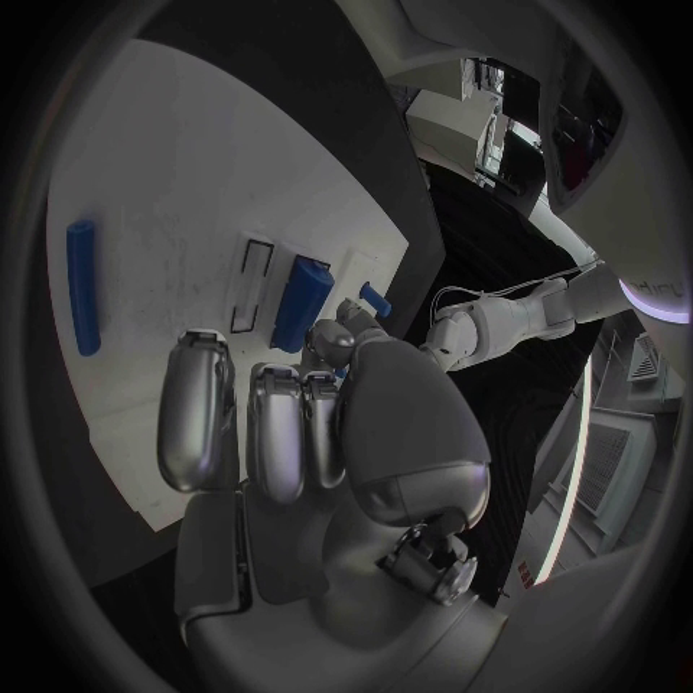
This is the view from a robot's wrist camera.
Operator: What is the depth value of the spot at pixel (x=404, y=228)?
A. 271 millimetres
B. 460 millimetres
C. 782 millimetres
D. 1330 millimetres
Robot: A
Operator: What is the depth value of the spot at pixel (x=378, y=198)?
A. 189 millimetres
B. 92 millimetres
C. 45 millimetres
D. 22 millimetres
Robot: A
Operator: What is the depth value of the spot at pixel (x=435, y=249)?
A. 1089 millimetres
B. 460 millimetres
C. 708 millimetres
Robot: B
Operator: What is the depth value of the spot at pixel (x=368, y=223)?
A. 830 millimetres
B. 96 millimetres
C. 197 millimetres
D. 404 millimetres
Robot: C
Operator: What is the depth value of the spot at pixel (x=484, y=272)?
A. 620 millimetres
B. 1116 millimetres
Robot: B
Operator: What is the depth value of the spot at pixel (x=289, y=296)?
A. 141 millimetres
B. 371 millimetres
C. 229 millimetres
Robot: A
